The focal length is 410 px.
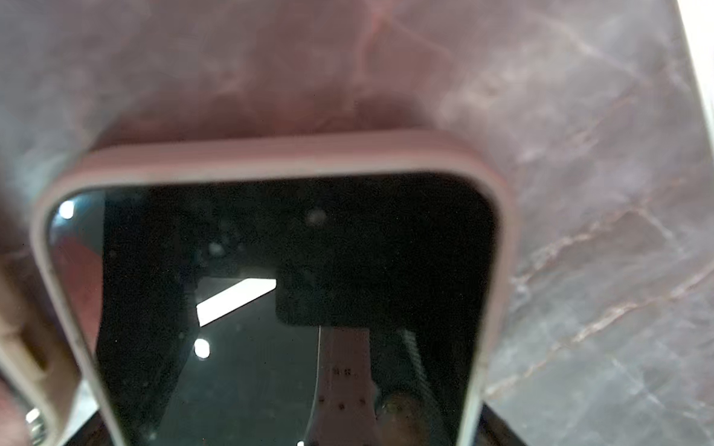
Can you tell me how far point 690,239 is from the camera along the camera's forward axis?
10.7 centimetres

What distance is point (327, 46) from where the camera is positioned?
0.217ft

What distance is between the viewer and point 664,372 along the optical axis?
0.429 feet

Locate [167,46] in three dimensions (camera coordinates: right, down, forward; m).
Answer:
(-0.031, -0.027, 0.060)

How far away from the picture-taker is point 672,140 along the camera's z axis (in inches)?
3.63

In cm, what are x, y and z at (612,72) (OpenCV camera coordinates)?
(4.5, -2.6, 8.2)

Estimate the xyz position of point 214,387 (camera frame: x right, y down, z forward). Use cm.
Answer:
(-2.8, 3.0, 7.8)

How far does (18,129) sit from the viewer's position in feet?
0.20

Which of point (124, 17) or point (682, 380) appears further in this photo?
point (682, 380)

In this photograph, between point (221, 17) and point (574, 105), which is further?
point (574, 105)

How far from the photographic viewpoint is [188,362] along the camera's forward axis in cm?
7.5

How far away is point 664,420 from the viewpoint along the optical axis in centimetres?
14.3

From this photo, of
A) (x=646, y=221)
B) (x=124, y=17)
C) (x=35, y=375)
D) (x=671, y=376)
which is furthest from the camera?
(x=671, y=376)

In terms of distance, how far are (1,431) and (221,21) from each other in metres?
0.10

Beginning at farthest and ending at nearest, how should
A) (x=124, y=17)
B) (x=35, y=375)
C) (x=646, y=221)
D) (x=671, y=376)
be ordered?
(x=671, y=376) > (x=646, y=221) > (x=35, y=375) > (x=124, y=17)

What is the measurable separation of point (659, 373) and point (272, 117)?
12.7 cm

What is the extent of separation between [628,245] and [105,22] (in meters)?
0.12

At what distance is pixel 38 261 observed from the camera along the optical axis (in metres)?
0.06

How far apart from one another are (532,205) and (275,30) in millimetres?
62

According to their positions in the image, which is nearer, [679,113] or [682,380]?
[679,113]

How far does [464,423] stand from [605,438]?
0.09m

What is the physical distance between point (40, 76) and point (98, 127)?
0.037 feet

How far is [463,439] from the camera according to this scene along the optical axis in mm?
83
